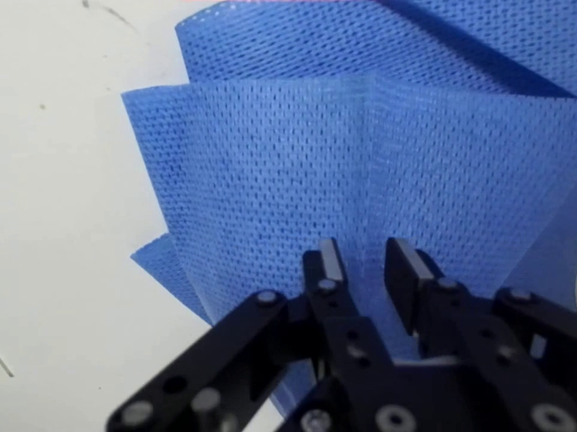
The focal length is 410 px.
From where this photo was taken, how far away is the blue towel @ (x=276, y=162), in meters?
0.168 m
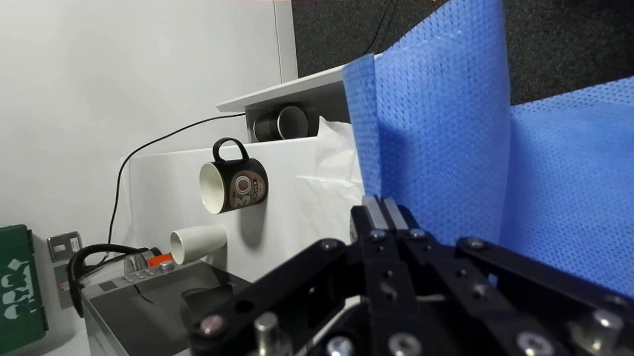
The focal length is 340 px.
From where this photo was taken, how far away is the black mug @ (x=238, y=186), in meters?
0.560 m
